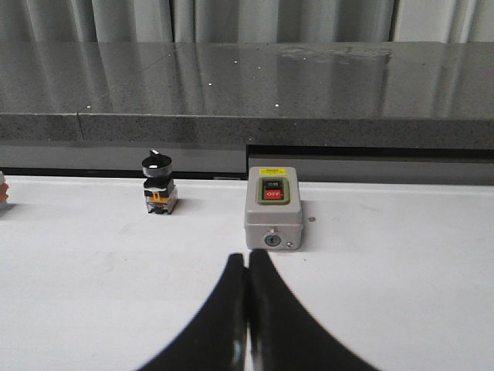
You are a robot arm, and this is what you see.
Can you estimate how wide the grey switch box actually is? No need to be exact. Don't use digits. Six centimetres.
